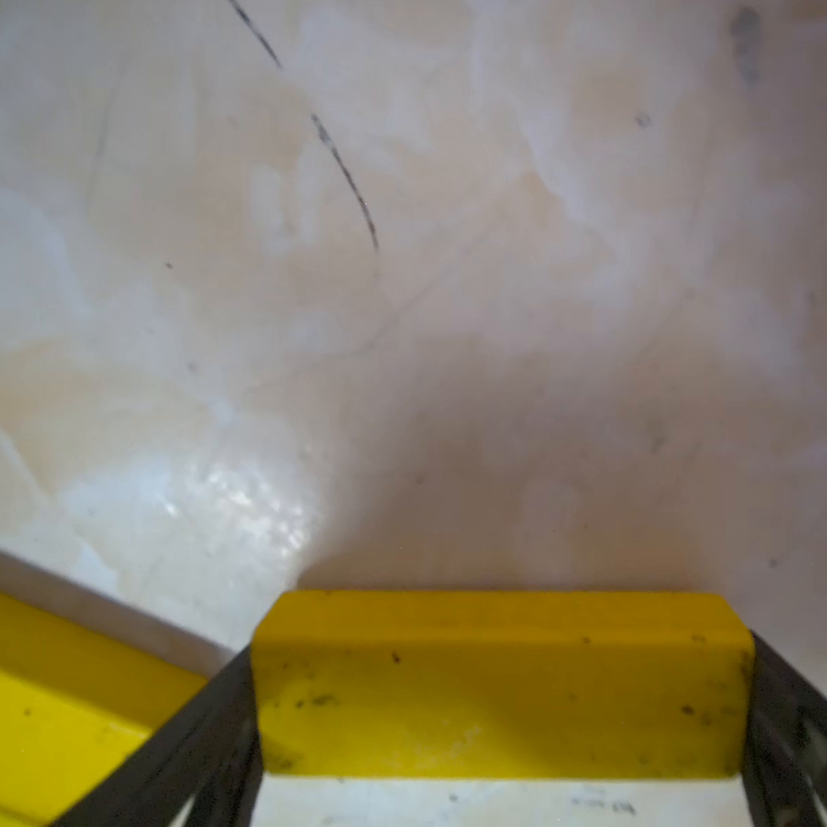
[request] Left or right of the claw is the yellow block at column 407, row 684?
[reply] Left.
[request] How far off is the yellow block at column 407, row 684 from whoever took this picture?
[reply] 8.3 cm.
